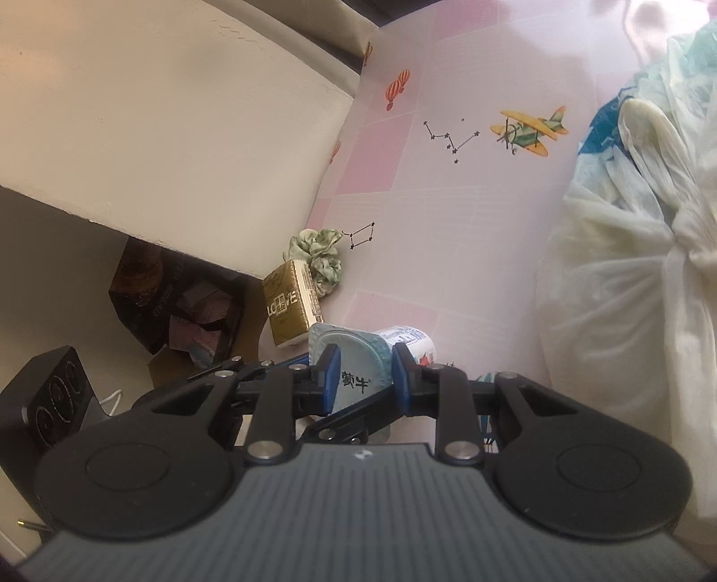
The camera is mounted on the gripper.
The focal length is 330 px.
1. Which of the two, the surface at 466,538 or the surface at 295,195, is further from the camera?
surface at 295,195
2. What's the 3D distance the surface at 189,102 to the surface at 638,281? In mm, please. Leave out the unit.
431
3. Judge whether the surface at 638,281 lies more than 56 mm away from the camera. Reply YES or NO.
YES
4. Which of the surface at 189,102 and the surface at 114,285 is at the greater distance from the camera?
surface at 114,285
